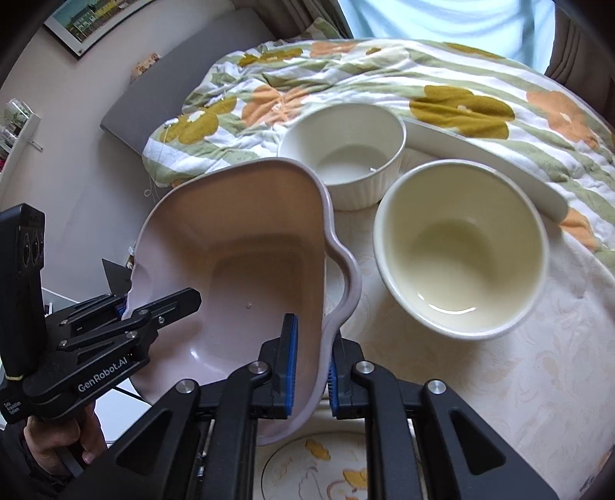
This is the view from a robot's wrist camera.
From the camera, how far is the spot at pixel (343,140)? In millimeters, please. 221 mm
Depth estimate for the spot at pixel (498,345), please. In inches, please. 4.8 in
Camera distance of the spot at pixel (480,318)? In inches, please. 5.0 in
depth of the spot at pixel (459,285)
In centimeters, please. 15.1 cm
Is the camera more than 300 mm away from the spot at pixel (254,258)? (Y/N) N
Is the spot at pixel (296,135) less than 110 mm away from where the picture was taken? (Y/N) N
